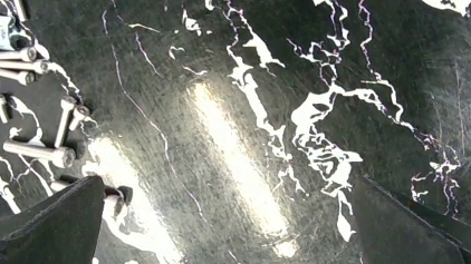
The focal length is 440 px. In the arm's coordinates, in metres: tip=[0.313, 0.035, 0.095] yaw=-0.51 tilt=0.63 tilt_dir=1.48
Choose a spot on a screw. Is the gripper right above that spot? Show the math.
Screw: pixel (61, 156)
Where the gripper would land: (274, 120)
Error right in the image ≈ -0.125 m
Error up in the image ≈ -0.028 m
Image right, in the arm's axes = (cos(yaw), sin(yaw)) = (cos(-0.51), sin(-0.51)) = (0.873, -0.488)
Image up, in the arm's axes = (-sin(yaw), cos(yaw)) = (0.488, 0.873)
Move = error right × image right + error up × image up = -0.125 × (0.873, -0.488) + (-0.028) × (0.488, 0.873) = (-0.123, 0.037) m
New position = tip + move = (0.313, 0.035) + (-0.123, 0.037) = (0.190, 0.072) m
Length of the move = √((-0.123)² + 0.037²) = 0.128 m
Lined up (within 0.02 m)? 0.128 ≥ 0.02, so no
